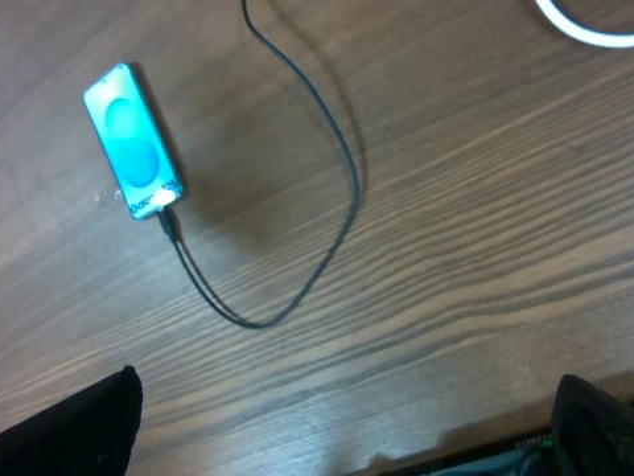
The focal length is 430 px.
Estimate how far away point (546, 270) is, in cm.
32.9
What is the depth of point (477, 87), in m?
0.333
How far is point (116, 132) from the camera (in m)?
0.429
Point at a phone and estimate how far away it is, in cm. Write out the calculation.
Location: (138, 154)
Opposite edges: (104, 74), (161, 209)
Apparent span = sqrt((161 - 104)**2 + (209 - 74)**2) = 147 px
Physical span ~ 15.0 cm
Depth = focal length * physical span / apparent span = 430 * 15.0 / 147 = 43.9 cm
